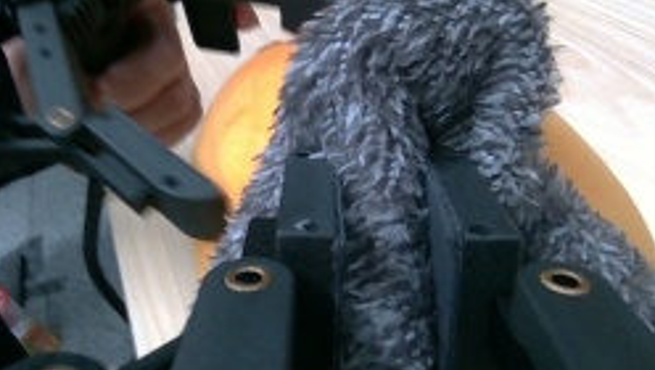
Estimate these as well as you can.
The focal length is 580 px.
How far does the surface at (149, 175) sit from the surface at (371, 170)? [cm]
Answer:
Roughly 6.8 centimetres.
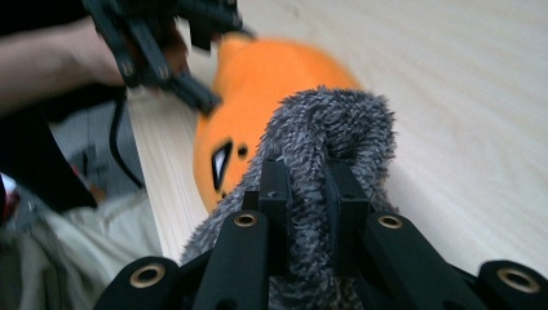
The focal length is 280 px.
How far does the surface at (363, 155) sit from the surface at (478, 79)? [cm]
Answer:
Roughly 21.2 centimetres.
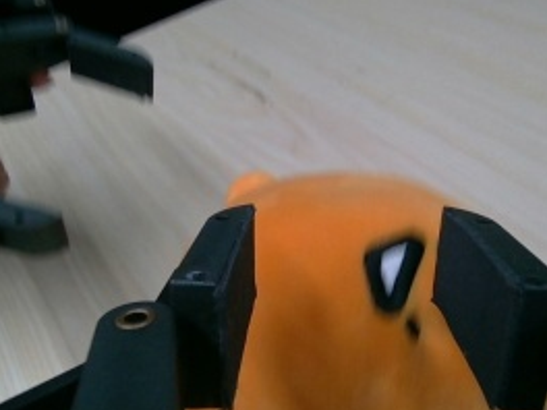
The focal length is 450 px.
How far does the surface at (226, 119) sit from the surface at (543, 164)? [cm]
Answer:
Roughly 23.5 centimetres.
